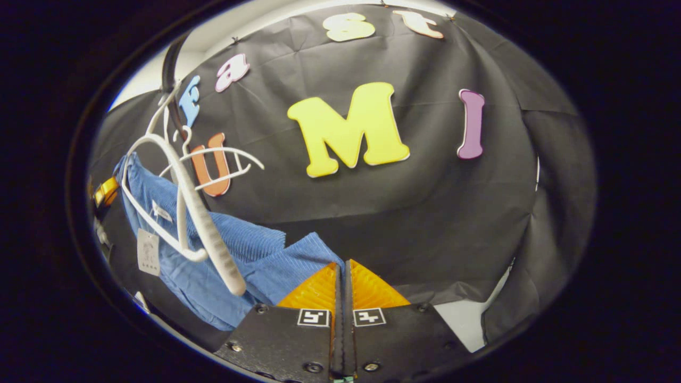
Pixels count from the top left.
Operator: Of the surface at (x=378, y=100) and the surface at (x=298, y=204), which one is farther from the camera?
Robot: The surface at (x=298, y=204).
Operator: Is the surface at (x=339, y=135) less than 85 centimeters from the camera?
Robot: Yes.
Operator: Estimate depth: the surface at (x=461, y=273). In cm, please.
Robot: 68.4 centimeters.
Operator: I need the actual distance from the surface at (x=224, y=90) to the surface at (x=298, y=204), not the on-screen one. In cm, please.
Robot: 72.2 centimeters.
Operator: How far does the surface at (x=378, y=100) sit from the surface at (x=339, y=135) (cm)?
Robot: 18.5 centimeters.
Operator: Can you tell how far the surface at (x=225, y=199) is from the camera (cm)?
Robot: 64.9 centimeters.
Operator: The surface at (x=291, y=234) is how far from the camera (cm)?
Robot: 64.9 centimeters.
